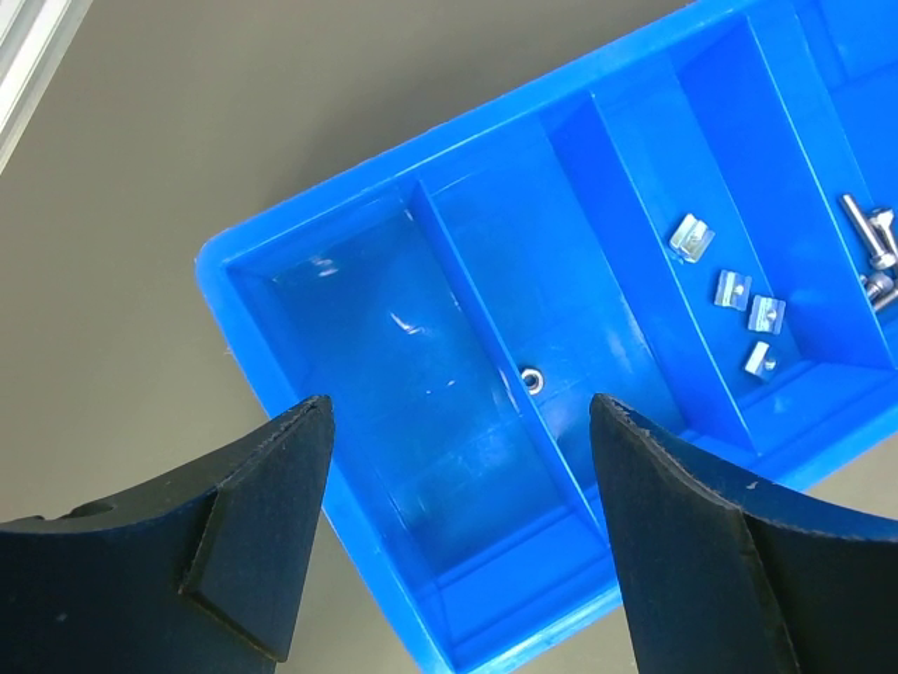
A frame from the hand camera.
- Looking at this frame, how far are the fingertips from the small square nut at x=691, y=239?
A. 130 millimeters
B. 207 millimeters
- B
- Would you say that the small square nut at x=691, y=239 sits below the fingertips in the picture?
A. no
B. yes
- A
